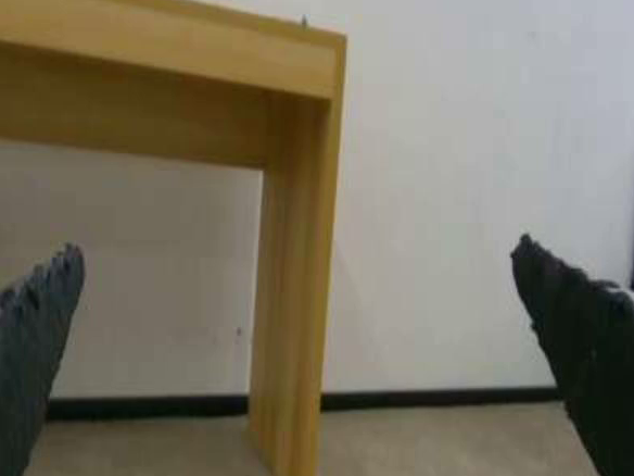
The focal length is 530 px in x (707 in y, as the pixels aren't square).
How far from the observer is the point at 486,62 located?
1815 millimetres

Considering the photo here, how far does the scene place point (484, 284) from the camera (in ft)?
6.229

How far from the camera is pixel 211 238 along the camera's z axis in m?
1.511

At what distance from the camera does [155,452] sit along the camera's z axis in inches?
50.24

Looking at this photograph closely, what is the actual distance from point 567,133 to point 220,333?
1335mm

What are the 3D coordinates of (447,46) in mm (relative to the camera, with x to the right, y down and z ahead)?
(408, -452, 1749)

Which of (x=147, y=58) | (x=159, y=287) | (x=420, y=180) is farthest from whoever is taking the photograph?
(x=420, y=180)

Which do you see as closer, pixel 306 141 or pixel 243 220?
pixel 306 141

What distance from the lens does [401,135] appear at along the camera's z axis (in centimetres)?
171.0

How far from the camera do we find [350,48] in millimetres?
1613

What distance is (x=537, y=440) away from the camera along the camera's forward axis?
1725mm

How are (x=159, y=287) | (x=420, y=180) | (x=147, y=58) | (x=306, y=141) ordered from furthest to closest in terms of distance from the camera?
(x=420, y=180), (x=159, y=287), (x=306, y=141), (x=147, y=58)

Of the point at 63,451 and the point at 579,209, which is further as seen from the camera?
the point at 579,209

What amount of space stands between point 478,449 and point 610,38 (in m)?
1.216

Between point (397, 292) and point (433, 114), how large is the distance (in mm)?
441

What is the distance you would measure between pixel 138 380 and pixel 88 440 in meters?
0.196

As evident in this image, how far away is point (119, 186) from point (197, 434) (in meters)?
0.546

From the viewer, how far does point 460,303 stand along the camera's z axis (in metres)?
1.865

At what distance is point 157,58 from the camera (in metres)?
1.000

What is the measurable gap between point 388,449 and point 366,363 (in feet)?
0.872

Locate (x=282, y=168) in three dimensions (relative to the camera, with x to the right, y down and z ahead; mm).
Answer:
(-86, -127, 1320)

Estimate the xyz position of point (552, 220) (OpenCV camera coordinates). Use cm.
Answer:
(83.6, -4.5, 200.2)
